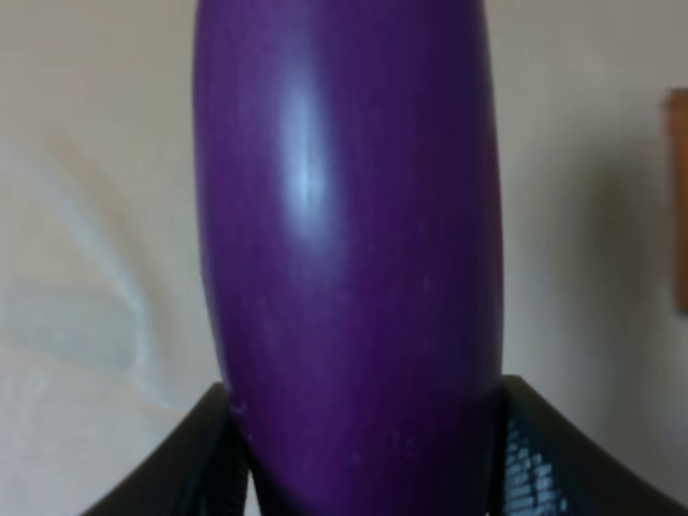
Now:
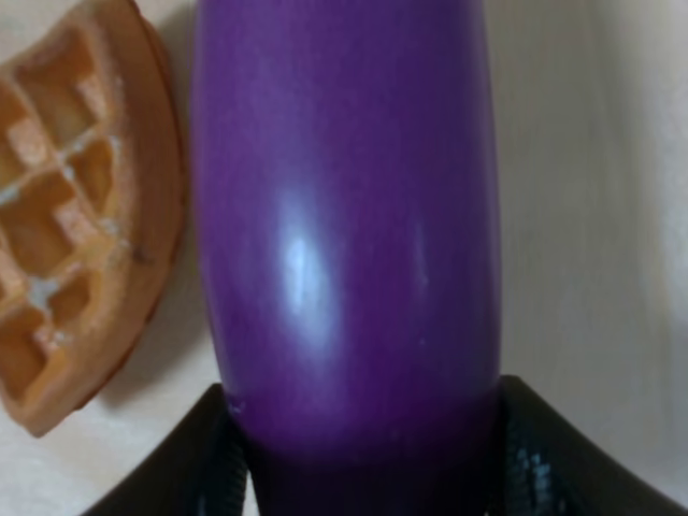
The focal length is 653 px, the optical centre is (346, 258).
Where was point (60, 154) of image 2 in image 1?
out of view
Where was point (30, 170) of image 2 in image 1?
out of view
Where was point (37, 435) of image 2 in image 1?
out of view
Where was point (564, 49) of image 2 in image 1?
out of view
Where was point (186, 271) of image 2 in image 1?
out of view
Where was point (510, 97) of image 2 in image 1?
out of view
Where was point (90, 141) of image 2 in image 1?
out of view
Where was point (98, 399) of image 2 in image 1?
out of view
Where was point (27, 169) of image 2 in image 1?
out of view
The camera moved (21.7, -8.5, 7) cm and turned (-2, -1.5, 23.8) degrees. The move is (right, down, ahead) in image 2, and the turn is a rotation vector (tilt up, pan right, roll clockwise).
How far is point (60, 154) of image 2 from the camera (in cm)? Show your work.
In image 1: out of view, so can't triangulate
Depth ≈ 14.7 cm
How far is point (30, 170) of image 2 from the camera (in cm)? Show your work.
In image 1: out of view, so can't triangulate
Depth ≈ 15.3 cm
